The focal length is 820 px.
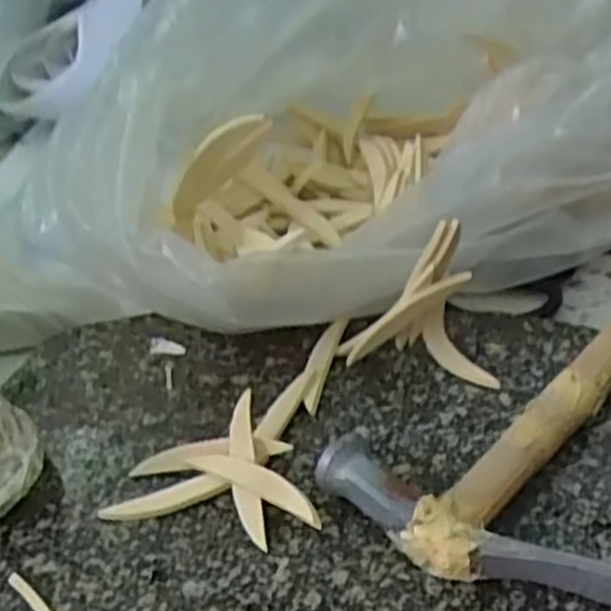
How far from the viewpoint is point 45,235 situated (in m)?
0.517

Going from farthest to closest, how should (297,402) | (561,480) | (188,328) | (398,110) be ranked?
(398,110), (188,328), (297,402), (561,480)

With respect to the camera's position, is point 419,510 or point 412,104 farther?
point 412,104

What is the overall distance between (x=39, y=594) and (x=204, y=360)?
162 mm

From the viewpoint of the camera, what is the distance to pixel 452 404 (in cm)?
41.6

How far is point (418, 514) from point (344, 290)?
0.479ft

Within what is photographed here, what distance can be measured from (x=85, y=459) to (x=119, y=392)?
1.91 inches

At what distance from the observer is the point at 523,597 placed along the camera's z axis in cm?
31.9

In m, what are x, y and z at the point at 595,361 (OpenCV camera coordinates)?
(0.145, 0.027, 0.401)

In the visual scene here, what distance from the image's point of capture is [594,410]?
0.383 metres

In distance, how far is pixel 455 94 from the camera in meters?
0.571

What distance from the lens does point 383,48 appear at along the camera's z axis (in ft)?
1.907

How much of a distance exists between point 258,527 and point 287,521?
0.047 ft

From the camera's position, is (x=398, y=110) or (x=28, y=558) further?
(x=398, y=110)

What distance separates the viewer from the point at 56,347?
1.655ft

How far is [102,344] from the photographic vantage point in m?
0.502

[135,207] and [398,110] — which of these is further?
[398,110]

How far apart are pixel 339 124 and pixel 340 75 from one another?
3.7 centimetres

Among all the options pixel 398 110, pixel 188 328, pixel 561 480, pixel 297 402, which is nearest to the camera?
pixel 561 480

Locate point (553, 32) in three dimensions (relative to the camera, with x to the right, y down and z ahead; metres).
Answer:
(0.165, -0.180, 0.561)

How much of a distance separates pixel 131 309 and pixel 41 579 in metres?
0.203

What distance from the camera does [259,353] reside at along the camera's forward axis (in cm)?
47.1

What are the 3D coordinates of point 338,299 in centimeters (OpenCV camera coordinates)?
(1.8, -0.3, 44.0)
